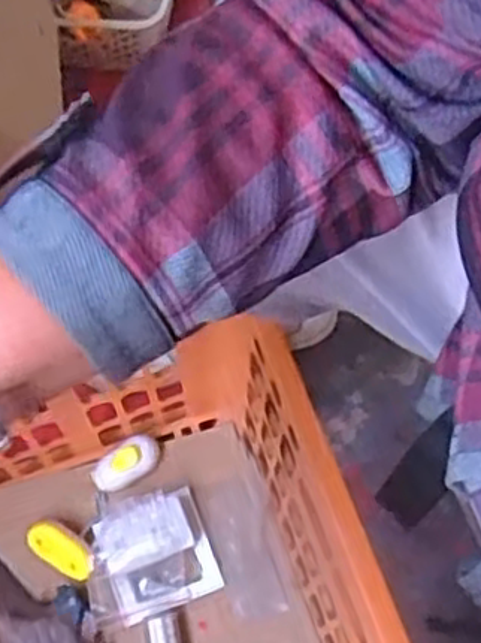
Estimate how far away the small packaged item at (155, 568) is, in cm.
73.9
